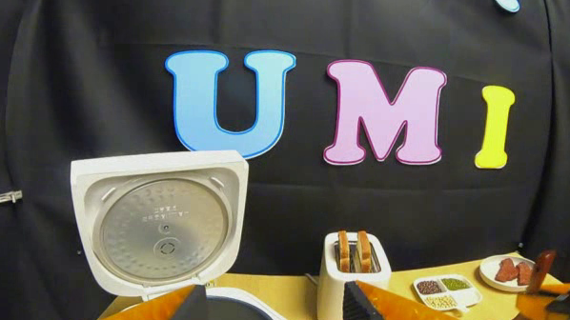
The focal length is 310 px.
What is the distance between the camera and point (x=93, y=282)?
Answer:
around 75.1cm
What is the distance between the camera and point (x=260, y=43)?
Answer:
around 72.6cm
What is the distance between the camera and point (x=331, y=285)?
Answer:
around 51.4cm
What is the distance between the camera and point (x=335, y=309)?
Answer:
around 51.3cm
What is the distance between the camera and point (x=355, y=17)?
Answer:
around 74.1cm
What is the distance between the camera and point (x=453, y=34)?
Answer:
around 76.9cm
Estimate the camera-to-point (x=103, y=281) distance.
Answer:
around 34.4cm
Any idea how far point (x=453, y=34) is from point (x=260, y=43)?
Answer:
around 59.9cm
